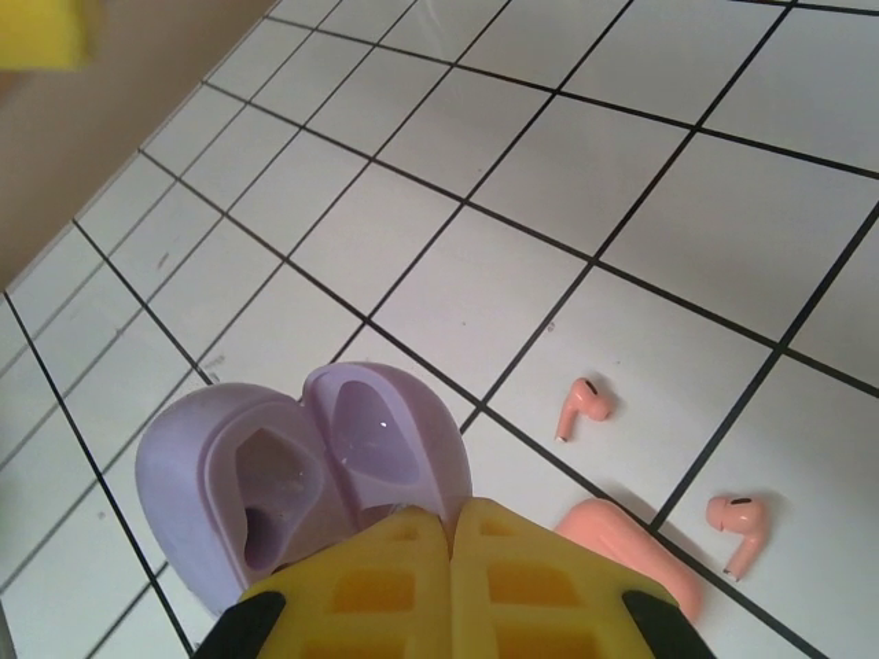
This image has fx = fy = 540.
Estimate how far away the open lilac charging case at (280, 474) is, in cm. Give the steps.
Actual size ~ 4.9 cm
Edges: (150, 523), (448, 412)
Size in the image = sqrt((448 - 150)**2 + (523 - 412)**2) = 318 px
Depth = focal length * actual size / size in the image = 540 * 4.9 / 318 = 8.3 cm
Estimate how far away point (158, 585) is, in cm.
31.7
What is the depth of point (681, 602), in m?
0.198
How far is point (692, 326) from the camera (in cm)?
25.9
